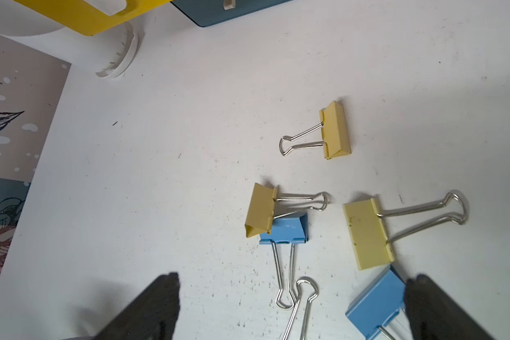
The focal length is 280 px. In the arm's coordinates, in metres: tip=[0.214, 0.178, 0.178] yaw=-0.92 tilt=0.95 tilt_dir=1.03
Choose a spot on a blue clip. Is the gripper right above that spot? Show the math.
Blue clip: at (377, 306)
Going straight down, the gripper lands at: (378, 269)
Error right in the image ≈ -0.004 m
Error up in the image ≈ -0.025 m
Image right, in the arm's axes = (cos(yaw), sin(yaw)) = (cos(-0.92), sin(-0.92)) = (0.606, -0.796)
Image up, in the arm's axes = (-sin(yaw), cos(yaw)) = (0.796, 0.606)
Move = error right × image right + error up × image up = -0.004 × (0.606, -0.796) + (-0.025) × (0.796, 0.606) = (-0.022, -0.012) m
Target = tip + move = (0.214, 0.178) + (-0.022, -0.012) = (0.192, 0.166) m
Length of the move = √((-0.022)² + (-0.012)²) = 0.025 m
Lined up (within 0.02 m)? 0.025 ≥ 0.02, so no
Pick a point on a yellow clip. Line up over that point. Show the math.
Yellow clip: at (336, 144)
Going straight down, the gripper lands at: (378, 269)
Error right in the image ≈ -0.029 m
Error up in the image ≈ 0.105 m
Image right, in the arm's axes = (cos(yaw), sin(yaw)) = (cos(-0.92), sin(-0.92)) = (0.606, -0.796)
Image up, in the arm's axes = (-sin(yaw), cos(yaw)) = (0.796, 0.606)
Move = error right × image right + error up × image up = -0.029 × (0.606, -0.796) + 0.105 × (0.796, 0.606) = (0.066, 0.087) m
Target = tip + move = (0.214, 0.178) + (0.066, 0.087) = (0.280, 0.265) m
Length of the move = √(0.066² + 0.087²) = 0.109 m
Lined up before moving (within 0.02 m)? 0.109 ≥ 0.02, so no
